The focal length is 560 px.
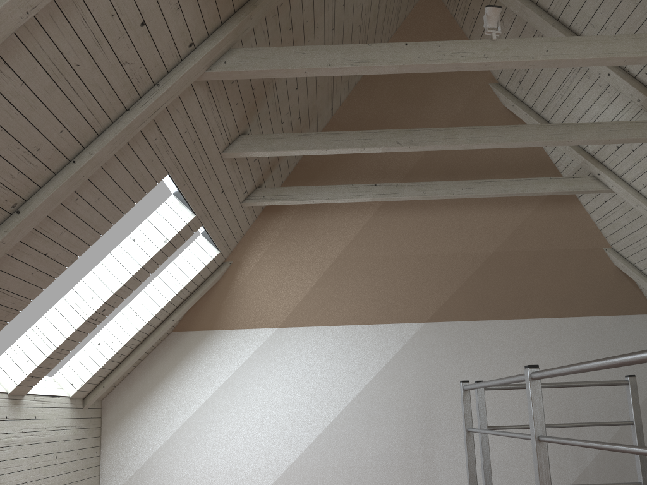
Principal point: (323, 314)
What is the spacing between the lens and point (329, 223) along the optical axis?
3469 mm

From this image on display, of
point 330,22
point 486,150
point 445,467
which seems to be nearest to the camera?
point 330,22

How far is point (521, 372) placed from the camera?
12.2ft

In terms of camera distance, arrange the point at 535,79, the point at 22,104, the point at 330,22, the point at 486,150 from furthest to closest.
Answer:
1. the point at 486,150
2. the point at 535,79
3. the point at 330,22
4. the point at 22,104

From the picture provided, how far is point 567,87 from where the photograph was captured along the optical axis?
2.79 meters

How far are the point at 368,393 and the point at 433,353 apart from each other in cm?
52

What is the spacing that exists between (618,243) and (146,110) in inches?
117

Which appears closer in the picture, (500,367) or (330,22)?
(330,22)

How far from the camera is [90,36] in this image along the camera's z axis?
1476 millimetres

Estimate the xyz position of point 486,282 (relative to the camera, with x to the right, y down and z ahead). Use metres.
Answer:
(1.08, -0.21, 3.67)

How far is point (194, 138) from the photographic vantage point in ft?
7.34

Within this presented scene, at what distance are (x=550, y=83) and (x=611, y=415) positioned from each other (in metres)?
2.16

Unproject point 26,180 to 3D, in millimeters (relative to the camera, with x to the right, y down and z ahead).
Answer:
(-899, -407, 1681)

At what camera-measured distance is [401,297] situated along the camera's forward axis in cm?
371

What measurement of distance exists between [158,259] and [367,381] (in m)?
1.63

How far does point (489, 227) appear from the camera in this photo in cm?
350

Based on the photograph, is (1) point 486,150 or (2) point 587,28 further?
(1) point 486,150

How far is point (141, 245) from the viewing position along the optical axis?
2733 mm

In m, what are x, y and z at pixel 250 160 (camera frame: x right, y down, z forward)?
(-0.36, -0.77, 2.77)

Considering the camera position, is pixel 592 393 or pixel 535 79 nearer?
pixel 535 79

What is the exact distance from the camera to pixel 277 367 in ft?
12.3

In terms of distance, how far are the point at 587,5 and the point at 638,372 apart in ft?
7.87

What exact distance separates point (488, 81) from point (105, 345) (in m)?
2.68
